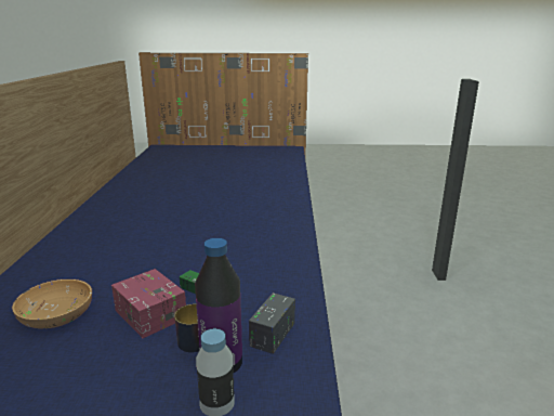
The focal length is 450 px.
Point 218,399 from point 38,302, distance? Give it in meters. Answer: 0.425
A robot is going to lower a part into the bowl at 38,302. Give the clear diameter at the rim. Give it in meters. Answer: 0.118
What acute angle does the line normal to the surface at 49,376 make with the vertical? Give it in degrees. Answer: 0
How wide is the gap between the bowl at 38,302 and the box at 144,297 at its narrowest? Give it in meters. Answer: 0.037
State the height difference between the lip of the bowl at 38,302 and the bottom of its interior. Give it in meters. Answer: 0.032
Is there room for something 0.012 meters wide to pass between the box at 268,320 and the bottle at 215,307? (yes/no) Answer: Yes
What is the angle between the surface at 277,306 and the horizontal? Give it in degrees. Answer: 0
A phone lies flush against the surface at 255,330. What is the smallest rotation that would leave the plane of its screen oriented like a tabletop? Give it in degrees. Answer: 90
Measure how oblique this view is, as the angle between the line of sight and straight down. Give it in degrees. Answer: 68
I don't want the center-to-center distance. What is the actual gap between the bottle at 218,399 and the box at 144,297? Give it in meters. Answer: 0.167
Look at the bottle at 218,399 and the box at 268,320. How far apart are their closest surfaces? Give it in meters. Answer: 0.095
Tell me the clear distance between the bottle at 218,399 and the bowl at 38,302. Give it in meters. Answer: 0.276
